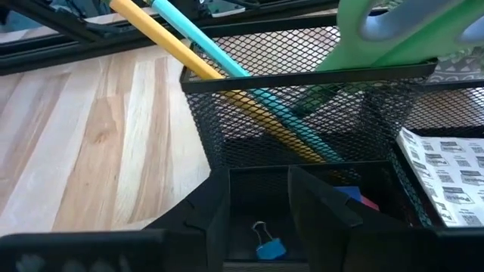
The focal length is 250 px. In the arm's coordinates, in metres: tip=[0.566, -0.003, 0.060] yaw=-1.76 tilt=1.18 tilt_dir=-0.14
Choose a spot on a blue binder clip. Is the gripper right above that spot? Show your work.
Blue binder clip: pixel (269, 248)
Where the gripper would land: (269, 234)
Error right in the image ≈ -0.001 m
Error up in the image ≈ -0.009 m
Image right, in the arm's axes = (cos(yaw), sin(yaw)) = (cos(-1.76), sin(-1.76)) = (-0.188, -0.982)
Image up, in the arm's axes = (-sin(yaw), cos(yaw)) = (0.982, -0.188)
Move = error right * image right + error up * image up = -0.001 * (-0.188, -0.982) + (-0.009) * (0.982, -0.188) = (-0.009, 0.003) m
Target = tip + move = (0.566, -0.003) + (-0.009, 0.003) = (0.557, 0.000) m
Distance to move = sqrt((-0.009)^2 + 0.003^2) = 0.009 m
Lined up (within 0.02 m)? 0.009 < 0.02, so yes
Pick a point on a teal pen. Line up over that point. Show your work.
Teal pen: pixel (215, 56)
Where the gripper would land: (269, 234)
Error right in the image ≈ -0.018 m
Error up in the image ≈ 0.041 m
Image right, in the arm's axes = (cos(yaw), sin(yaw)) = (cos(-1.76), sin(-1.76)) = (-0.188, -0.982)
Image up, in the arm's axes = (-sin(yaw), cos(yaw)) = (0.982, -0.188)
Move = error right * image right + error up * image up = -0.018 * (-0.188, -0.982) + 0.041 * (0.982, -0.188) = (0.044, 0.010) m
Target = tip + move = (0.566, -0.003) + (0.044, 0.010) = (0.610, 0.007) m
Distance to move = sqrt(0.044^2 + 0.010^2) = 0.045 m
Lined up before moving (within 0.02 m)? 0.045 >= 0.02, so no
